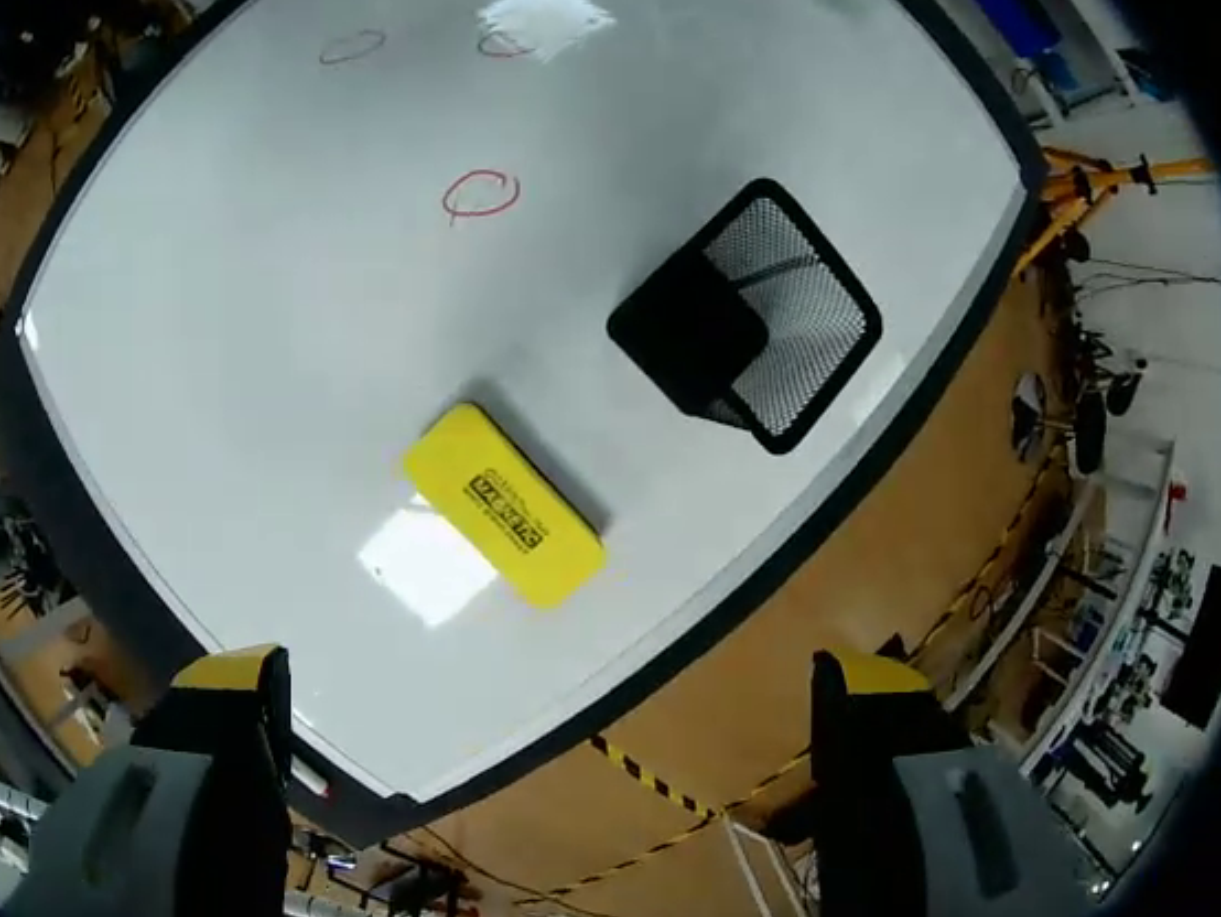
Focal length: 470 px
<question>Set the gripper width for the yellow eraser: how wide is it?</question>
<answer>About 0.049 m.</answer>
<question>Before I go further, how long is the yellow eraser?</question>
<answer>About 0.109 m.</answer>
